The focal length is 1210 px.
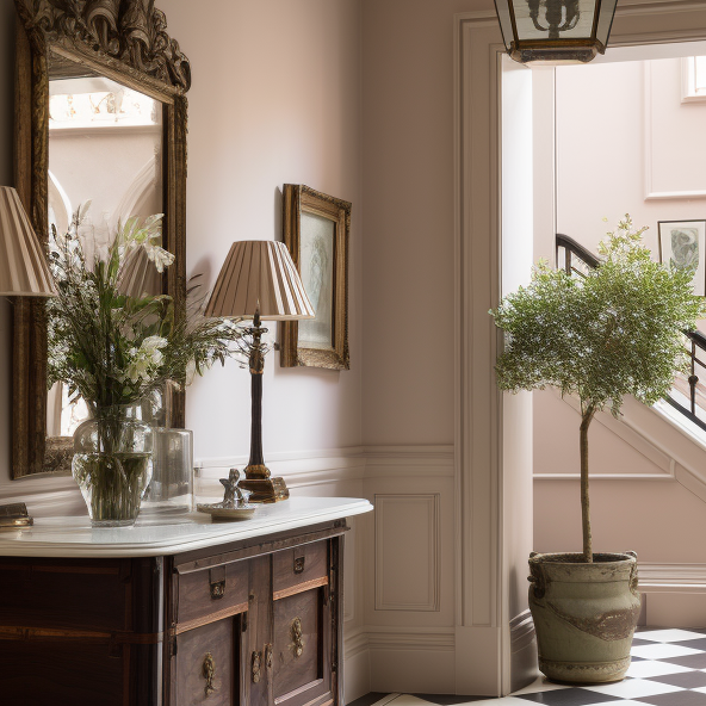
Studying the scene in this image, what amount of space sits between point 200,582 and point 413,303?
2854 millimetres

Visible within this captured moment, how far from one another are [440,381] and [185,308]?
5.91ft

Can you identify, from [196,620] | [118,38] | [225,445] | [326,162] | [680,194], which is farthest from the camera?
[680,194]

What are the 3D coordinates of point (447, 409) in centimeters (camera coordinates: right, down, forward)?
(45, 27, 563)

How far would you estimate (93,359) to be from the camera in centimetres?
334

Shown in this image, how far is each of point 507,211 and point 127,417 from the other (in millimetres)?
2844

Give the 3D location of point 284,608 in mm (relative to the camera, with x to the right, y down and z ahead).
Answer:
(-201, 755, 3558)

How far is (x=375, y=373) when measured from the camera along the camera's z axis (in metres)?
5.76

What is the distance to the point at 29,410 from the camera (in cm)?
333

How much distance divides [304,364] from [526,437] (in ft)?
4.96

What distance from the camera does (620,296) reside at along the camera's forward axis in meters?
5.50

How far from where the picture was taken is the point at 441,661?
557 centimetres

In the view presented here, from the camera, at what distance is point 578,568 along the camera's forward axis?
5.58 m

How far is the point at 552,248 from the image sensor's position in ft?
25.7

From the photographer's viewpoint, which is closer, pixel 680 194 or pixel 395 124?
pixel 395 124

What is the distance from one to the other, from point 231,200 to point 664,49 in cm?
227

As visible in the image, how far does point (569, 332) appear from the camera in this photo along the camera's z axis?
541 centimetres

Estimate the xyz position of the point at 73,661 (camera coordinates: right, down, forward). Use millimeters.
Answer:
(-646, 715, 2829)

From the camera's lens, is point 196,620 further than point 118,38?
No

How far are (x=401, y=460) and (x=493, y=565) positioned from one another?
650mm

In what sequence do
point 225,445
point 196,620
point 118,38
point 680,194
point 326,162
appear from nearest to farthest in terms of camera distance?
point 196,620
point 118,38
point 225,445
point 326,162
point 680,194

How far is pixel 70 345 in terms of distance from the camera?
3381mm

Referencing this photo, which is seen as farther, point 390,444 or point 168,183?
point 390,444
